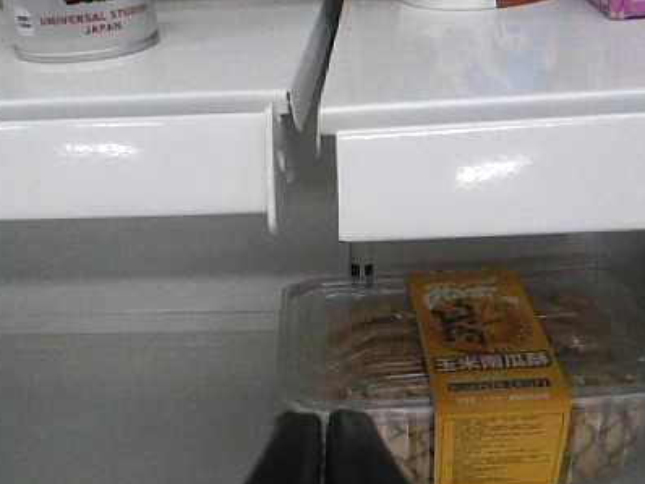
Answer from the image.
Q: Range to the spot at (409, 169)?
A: I'd estimate 0.202 metres.
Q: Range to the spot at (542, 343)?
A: I'd estimate 0.463 metres.
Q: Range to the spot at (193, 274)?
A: I'd estimate 0.663 metres.
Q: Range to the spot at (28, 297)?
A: I'd estimate 0.685 metres.
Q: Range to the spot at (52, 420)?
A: I'd estimate 0.591 metres.
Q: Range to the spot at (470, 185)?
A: I'd estimate 0.202 metres.
